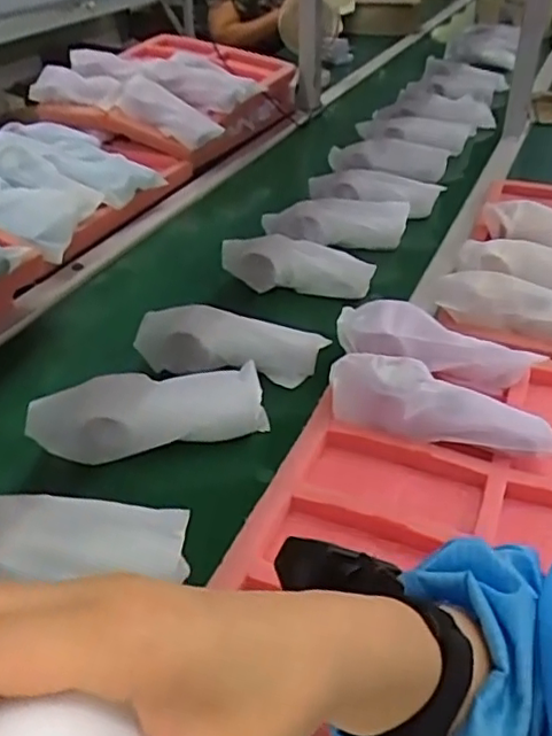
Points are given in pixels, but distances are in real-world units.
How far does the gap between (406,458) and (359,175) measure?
0.56m

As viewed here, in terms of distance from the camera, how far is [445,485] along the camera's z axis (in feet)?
1.82

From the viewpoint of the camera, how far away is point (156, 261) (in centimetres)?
106.9

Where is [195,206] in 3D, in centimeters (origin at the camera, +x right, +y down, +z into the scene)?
(-13.4, -27.1, 112.4)

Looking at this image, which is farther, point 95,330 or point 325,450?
point 95,330

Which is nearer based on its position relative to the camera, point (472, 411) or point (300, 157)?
point (472, 411)

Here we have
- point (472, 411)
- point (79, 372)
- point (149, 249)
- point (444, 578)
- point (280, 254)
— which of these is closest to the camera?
point (444, 578)

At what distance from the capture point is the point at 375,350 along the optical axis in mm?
647

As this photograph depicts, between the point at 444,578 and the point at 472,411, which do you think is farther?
the point at 472,411

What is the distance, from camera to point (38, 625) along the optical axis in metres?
0.18

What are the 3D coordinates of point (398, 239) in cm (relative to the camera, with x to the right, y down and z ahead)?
(17.0, -17.8, 92.7)

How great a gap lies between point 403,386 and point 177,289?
0.39 meters

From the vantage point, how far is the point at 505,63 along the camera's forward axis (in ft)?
5.57

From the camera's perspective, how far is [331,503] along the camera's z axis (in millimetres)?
526

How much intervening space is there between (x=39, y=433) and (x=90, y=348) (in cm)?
37.7

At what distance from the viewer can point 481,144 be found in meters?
1.32

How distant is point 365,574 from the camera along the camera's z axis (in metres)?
0.32

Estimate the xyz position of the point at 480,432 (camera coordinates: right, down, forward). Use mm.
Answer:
(169, 53, 556)

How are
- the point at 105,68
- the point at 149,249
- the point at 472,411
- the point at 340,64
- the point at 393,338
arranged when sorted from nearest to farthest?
the point at 472,411 < the point at 393,338 < the point at 149,249 < the point at 105,68 < the point at 340,64

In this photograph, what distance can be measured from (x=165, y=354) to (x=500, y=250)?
1.353 feet

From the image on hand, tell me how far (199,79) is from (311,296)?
0.53 m

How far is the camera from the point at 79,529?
1.552 feet

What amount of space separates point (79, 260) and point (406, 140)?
57.7 centimetres
